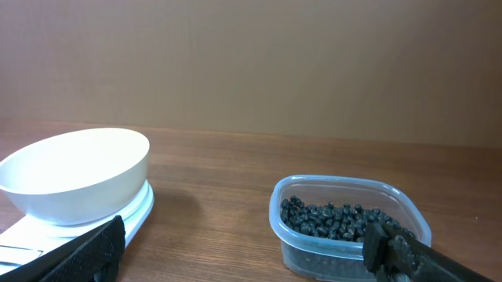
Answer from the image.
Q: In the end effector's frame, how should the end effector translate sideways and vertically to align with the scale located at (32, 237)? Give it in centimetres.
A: left by 25.7 centimetres; down by 15.8 centimetres
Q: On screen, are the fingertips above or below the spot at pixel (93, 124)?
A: below
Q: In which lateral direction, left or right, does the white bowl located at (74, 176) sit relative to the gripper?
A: left
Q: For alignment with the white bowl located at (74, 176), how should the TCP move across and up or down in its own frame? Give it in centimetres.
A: left by 25.9 centimetres; down by 13.2 centimetres
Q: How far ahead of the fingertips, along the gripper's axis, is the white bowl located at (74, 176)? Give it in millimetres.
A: approximately 243 millimetres
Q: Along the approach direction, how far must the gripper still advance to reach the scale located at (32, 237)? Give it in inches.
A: approximately 5.9 inches
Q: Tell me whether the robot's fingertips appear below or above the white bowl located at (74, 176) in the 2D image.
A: below
